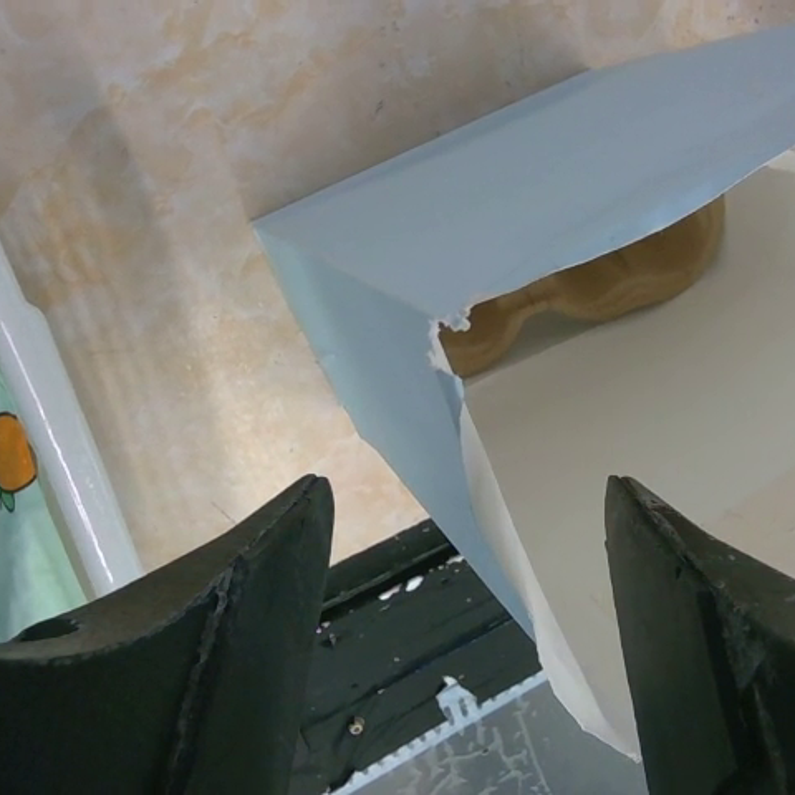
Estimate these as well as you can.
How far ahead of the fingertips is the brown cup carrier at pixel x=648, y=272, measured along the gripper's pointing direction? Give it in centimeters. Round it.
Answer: 21 cm more.
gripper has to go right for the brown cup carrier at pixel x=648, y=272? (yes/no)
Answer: yes
